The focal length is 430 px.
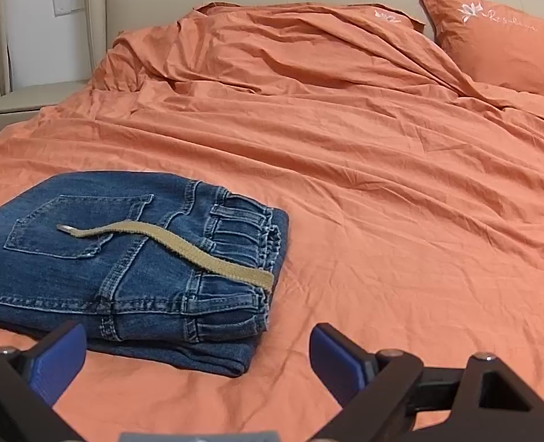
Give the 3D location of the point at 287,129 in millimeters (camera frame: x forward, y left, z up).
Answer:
(696, -27, 151)

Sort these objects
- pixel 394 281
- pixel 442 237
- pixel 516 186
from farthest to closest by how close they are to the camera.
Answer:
pixel 516 186 → pixel 442 237 → pixel 394 281

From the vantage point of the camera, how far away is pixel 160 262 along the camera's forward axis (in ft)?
1.087

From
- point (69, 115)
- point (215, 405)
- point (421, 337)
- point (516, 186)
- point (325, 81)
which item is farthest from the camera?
point (325, 81)

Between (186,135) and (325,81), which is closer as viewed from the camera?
(186,135)

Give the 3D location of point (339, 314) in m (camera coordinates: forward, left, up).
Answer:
(0.345, -0.057, -0.076)

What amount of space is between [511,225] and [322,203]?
9.29 inches

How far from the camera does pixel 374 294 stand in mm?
365

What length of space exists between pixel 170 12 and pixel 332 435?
4.689ft

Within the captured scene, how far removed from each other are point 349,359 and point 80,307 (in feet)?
0.819

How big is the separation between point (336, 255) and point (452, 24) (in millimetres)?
1013

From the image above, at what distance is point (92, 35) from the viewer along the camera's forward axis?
4.291ft

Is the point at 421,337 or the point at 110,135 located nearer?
the point at 421,337

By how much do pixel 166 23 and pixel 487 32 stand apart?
997 mm

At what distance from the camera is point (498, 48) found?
1.004 metres

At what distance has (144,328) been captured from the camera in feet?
0.954

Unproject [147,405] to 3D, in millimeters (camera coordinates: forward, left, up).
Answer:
(259, 80, -124)

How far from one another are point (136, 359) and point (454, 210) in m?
0.383

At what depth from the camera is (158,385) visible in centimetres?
27.5

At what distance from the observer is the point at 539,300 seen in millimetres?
348

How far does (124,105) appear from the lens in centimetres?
85.7

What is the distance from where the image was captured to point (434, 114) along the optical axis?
0.792 metres

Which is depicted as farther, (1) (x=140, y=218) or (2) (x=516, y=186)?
(2) (x=516, y=186)
